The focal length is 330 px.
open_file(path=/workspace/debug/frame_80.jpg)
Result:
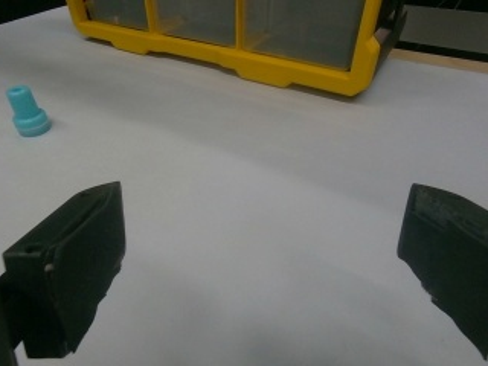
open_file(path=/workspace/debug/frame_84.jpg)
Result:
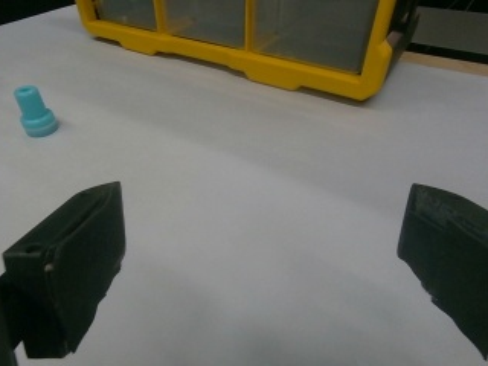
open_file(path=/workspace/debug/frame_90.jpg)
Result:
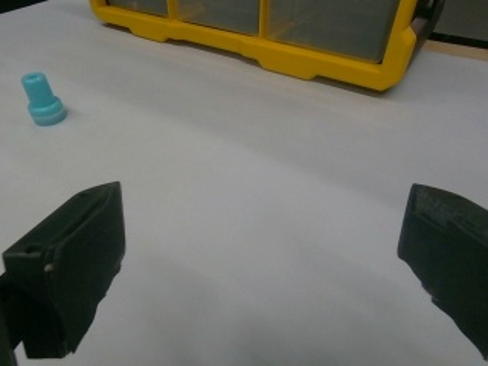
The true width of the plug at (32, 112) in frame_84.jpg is 2.4 cm.
